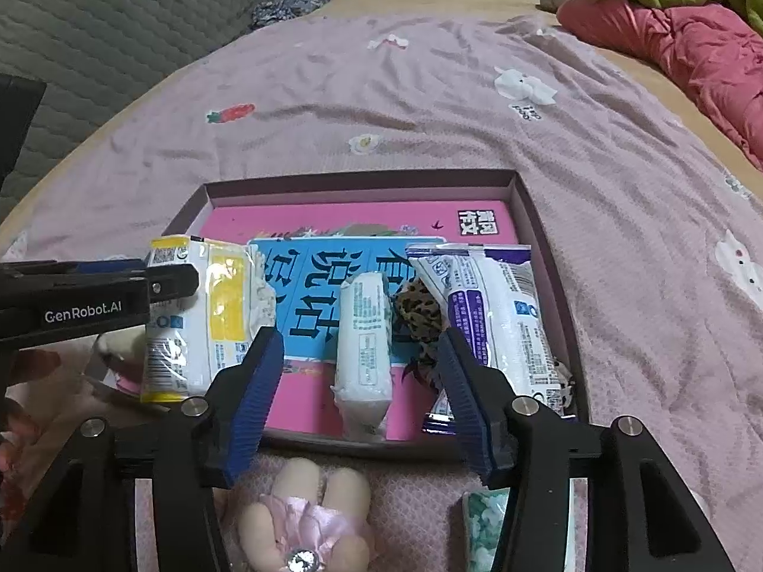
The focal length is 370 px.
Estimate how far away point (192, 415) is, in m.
0.071
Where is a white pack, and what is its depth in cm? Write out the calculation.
Position in the image: (363, 356)
Endpoints: (336, 356), (390, 355)
Size in pixels = √((390 − 336)² + (356 − 355)²) = 54 px
Physical size ≈ 2.4 cm
Distance = focal length × physical size / size in pixels = 370 × 2.4 / 54 = 16.4 cm
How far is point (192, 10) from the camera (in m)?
0.833
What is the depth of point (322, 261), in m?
0.282
